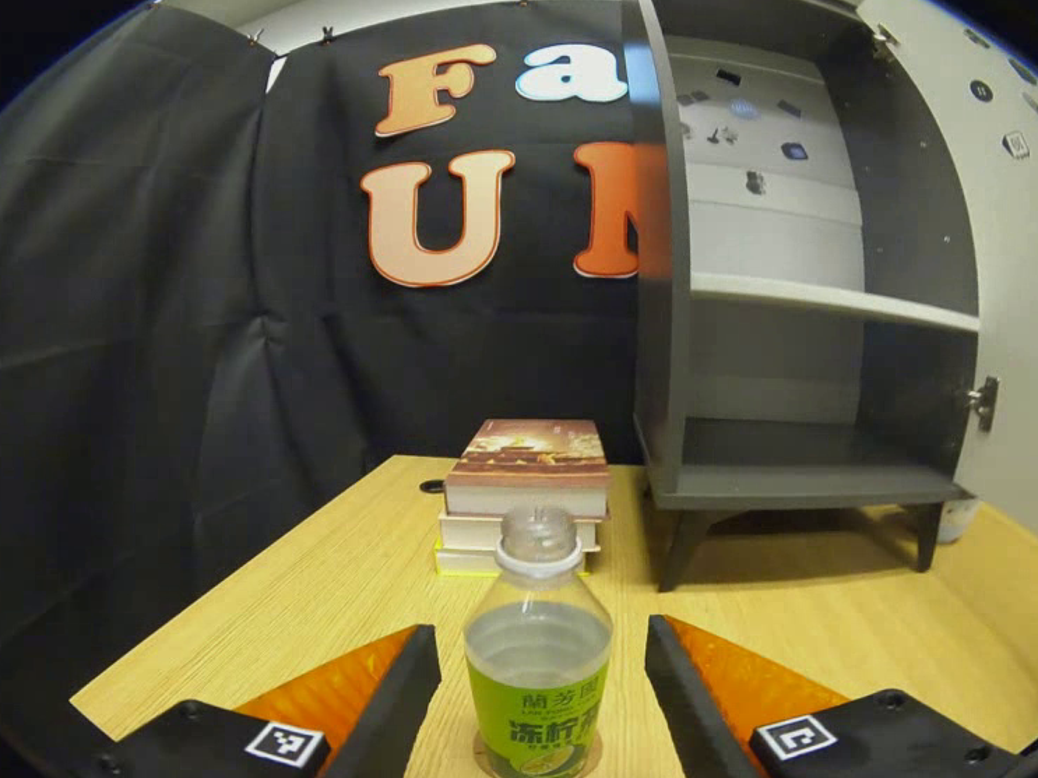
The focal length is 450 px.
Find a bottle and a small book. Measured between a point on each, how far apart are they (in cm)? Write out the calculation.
Bottle: pixel (541, 623), depth: about 15.6 cm
Small book: pixel (534, 460), depth: about 49.7 cm
Gap in the image plane: about 4.4 cm
Depth gap = 49.7 - 15.6 = 34.1 cm
Straight-line distance = sqrt(gap in the image plane^2 + depth gap^2) = sqrt(4.4^2 + 34.1^2) = 34.4 cm
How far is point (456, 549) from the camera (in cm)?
45.3
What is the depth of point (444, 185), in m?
0.736
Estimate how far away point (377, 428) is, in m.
0.935
